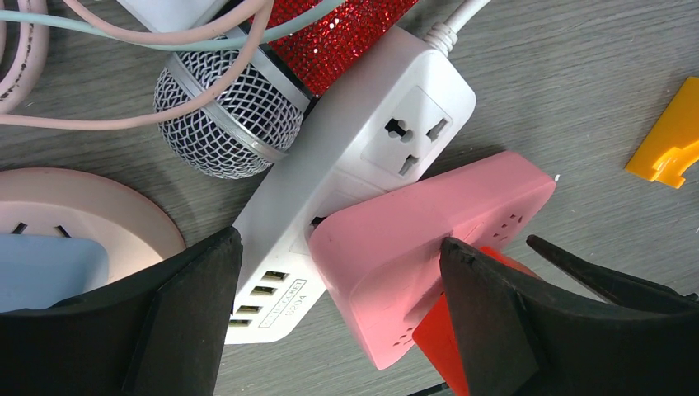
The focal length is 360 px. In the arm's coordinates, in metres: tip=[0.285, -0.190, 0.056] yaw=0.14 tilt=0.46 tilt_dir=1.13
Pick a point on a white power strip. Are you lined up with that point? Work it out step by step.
White power strip: at (387, 119)
Going straight down, the gripper lands at: (341, 242)
Offset right in the picture ≈ 0.017 m
Offset up in the picture ≈ 0.051 m
Picture right, in the arm's axes = (cos(yaw), sin(yaw)) = (cos(0.14), sin(0.14)) = (0.990, 0.140)
Picture up, in the arm's axes = (-sin(yaw), cos(yaw)) = (-0.140, 0.990)
Move = offset right × picture right + offset up × picture up = 0.017 × (0.990, 0.140) + 0.051 × (-0.140, 0.990) = (0.010, 0.053) m
Goal = tip + move = (0.285, -0.190) + (0.010, 0.053) = (0.295, -0.137) m
Distance to move = √(0.010² + 0.053²) = 0.054 m
Lined up (within 0.02 m)? 0.054 ≥ 0.02, so no
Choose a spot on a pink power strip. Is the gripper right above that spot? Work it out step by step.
Pink power strip: at (374, 243)
Going straight down, the gripper lands at: (341, 242)
Offset right in the picture ≈ 0.008 m
Offset up in the picture ≈ 0.008 m
Picture right, in the arm's axes = (cos(yaw), sin(yaw)) = (cos(0.14), sin(0.14)) = (0.990, 0.140)
Picture up, in the arm's axes = (-sin(yaw), cos(yaw)) = (-0.140, 0.990)
Move = offset right × picture right + offset up × picture up = 0.008 × (0.990, 0.140) + 0.008 × (-0.140, 0.990) = (0.007, 0.009) m
Goal = tip + move = (0.285, -0.190) + (0.007, 0.009) = (0.292, -0.181) m
Distance to move = √(0.007² + 0.009²) = 0.011 m
Lined up (within 0.02 m)? 0.011 < 0.02, so yes
